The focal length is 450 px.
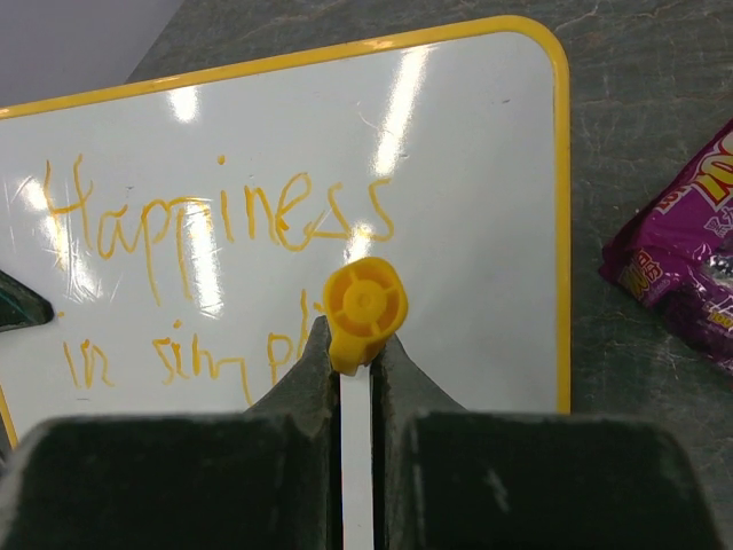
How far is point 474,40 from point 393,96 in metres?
0.04

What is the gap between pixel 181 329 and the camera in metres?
0.25

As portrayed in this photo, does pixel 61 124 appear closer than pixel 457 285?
No

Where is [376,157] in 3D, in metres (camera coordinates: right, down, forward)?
(0.005, -0.053, 0.200)

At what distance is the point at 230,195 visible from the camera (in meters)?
0.22

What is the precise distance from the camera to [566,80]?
17.1 centimetres

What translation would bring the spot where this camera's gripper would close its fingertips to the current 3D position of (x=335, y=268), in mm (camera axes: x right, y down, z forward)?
(-12, -22, 69)

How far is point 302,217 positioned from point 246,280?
47mm

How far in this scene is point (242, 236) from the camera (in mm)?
227

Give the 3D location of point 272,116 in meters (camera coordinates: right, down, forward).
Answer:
(-0.043, -0.075, 0.210)

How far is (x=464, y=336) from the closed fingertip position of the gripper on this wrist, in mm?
72

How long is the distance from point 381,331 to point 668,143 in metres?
0.33

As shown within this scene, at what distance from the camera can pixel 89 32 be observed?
0.67 m

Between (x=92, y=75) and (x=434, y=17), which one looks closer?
(x=434, y=17)

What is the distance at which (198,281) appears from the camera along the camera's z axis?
24.1 centimetres

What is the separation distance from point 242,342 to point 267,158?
0.10 metres

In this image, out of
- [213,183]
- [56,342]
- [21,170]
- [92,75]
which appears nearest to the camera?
[213,183]

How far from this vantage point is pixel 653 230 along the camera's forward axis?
22.3 cm

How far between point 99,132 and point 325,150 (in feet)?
0.41

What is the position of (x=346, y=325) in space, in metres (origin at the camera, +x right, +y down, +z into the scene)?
(-0.003, 0.009, 0.085)

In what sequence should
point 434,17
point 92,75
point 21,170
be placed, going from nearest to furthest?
1. point 21,170
2. point 434,17
3. point 92,75

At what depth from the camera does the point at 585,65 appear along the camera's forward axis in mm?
363

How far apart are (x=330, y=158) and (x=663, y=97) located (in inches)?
10.89

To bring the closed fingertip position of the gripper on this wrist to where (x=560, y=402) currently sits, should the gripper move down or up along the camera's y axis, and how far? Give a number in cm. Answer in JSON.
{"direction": "down", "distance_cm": 3.8}

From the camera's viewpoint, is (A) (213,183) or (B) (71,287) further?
(B) (71,287)

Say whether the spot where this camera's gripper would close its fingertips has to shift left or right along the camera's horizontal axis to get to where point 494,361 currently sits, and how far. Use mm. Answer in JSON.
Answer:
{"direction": "right", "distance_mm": 61}

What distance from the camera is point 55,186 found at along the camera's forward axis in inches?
9.69
